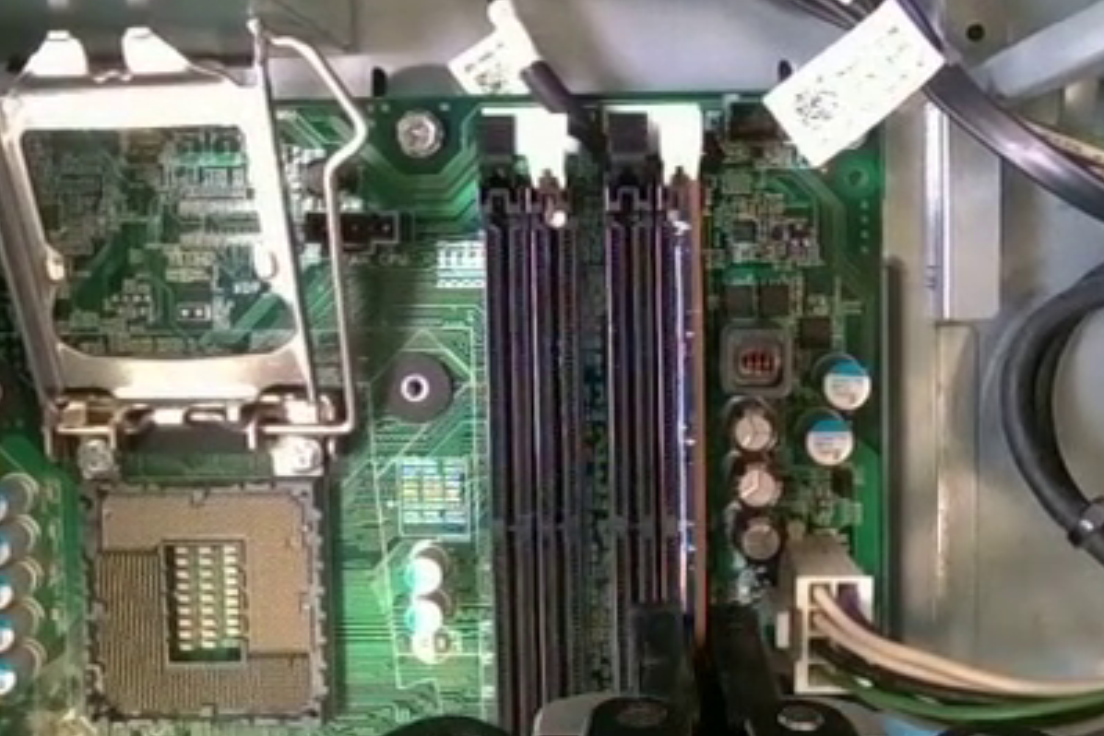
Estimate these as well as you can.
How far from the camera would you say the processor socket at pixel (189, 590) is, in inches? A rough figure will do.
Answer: 7in
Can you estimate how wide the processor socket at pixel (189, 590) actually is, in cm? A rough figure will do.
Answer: 4cm
